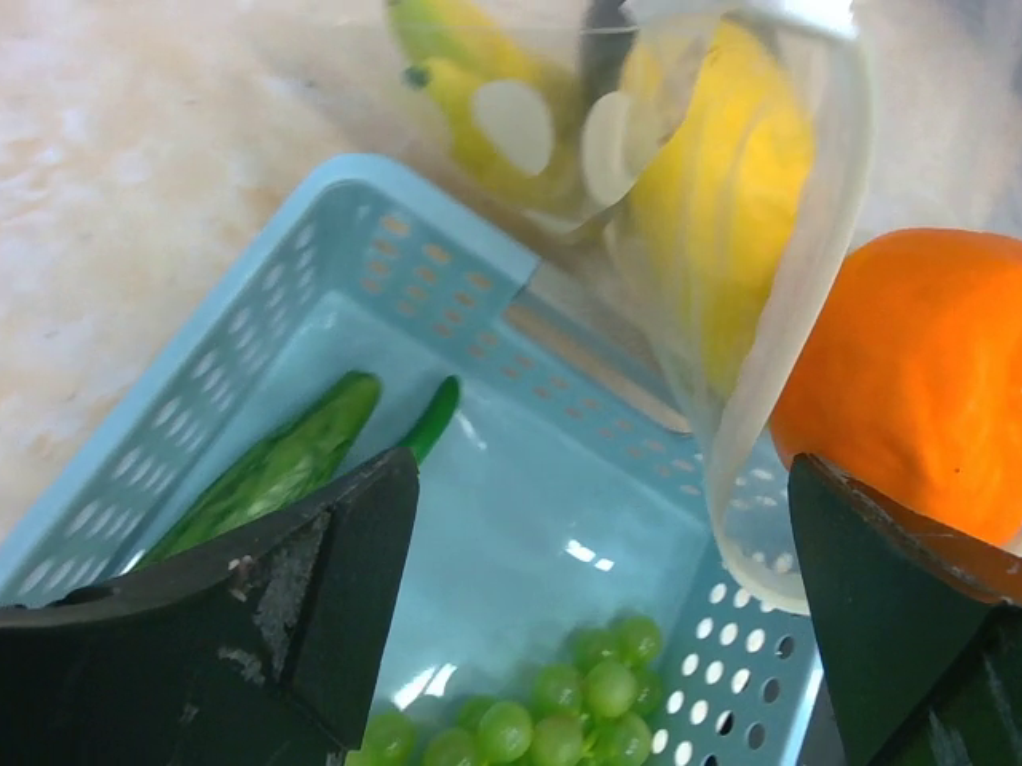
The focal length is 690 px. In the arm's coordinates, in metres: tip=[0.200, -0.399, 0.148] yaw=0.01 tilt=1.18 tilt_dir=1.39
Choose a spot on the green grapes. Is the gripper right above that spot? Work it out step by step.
Green grapes: pixel (564, 702)
Where the gripper would land: (460, 517)
Offset right in the image ≈ 0.035 m
Offset up in the image ≈ -0.064 m
Image right, in the arm's axes = (cos(yaw), sin(yaw)) = (cos(0.01), sin(0.01)) = (1.000, 0.010)
Image up, in the arm's axes = (-sin(yaw), cos(yaw)) = (-0.010, 1.000)
Move = offset right * image right + offset up * image up = 0.035 * (1.000, 0.010) + (-0.064) * (-0.010, 1.000) = (0.036, -0.064) m
Target = tip + move = (0.200, -0.399) + (0.036, -0.064) = (0.236, -0.463) m
Distance to move = sqrt(0.036^2 + (-0.064)^2) = 0.073 m
Lined up (within 0.02 m)? 0.073 >= 0.02, so no
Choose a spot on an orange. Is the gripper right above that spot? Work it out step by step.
Orange: pixel (939, 377)
Where the gripper would land: (460, 517)
Offset right in the image ≈ 0.048 m
Offset up in the image ≈ 0.015 m
Image right, in the arm's axes = (cos(yaw), sin(yaw)) = (cos(0.01), sin(0.01)) = (1.000, 0.010)
Image up, in the arm's axes = (-sin(yaw), cos(yaw)) = (-0.010, 1.000)
Move = offset right * image right + offset up * image up = 0.048 * (1.000, 0.010) + 0.015 * (-0.010, 1.000) = (0.048, 0.015) m
Target = tip + move = (0.200, -0.399) + (0.048, 0.015) = (0.248, -0.384) m
Distance to move = sqrt(0.048^2 + 0.015^2) = 0.050 m
Lined up (within 0.02 m)? 0.050 >= 0.02, so no
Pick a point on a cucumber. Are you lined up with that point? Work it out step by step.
Cucumber: pixel (286, 463)
Where the gripper would land: (460, 517)
Offset right in the image ≈ -0.063 m
Offset up in the image ≈ 0.013 m
Image right, in the arm's axes = (cos(yaw), sin(yaw)) = (cos(0.01), sin(0.01)) = (1.000, 0.010)
Image up, in the arm's axes = (-sin(yaw), cos(yaw)) = (-0.010, 1.000)
Move = offset right * image right + offset up * image up = -0.063 * (1.000, 0.010) + 0.013 * (-0.010, 1.000) = (-0.063, 0.012) m
Target = tip + move = (0.200, -0.399) + (-0.063, 0.012) = (0.137, -0.387) m
Distance to move = sqrt((-0.063)^2 + 0.012^2) = 0.064 m
Lined up (within 0.02 m)? 0.064 >= 0.02, so no
